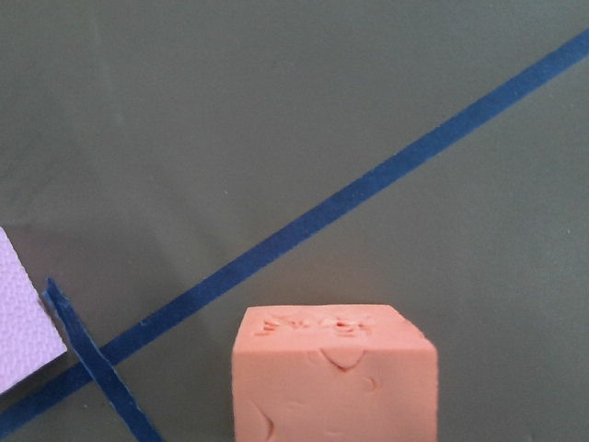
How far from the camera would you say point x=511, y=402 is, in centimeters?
19 centimeters from the camera.
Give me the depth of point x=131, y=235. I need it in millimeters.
Depth: 182 millimeters.
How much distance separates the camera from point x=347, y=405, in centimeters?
Point x=347, y=405 sits about 13 centimeters away.
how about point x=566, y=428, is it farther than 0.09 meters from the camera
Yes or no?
yes
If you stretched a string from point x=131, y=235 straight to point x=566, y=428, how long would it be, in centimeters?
Just about 21 centimeters.
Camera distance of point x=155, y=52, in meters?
That's 0.18 meters.
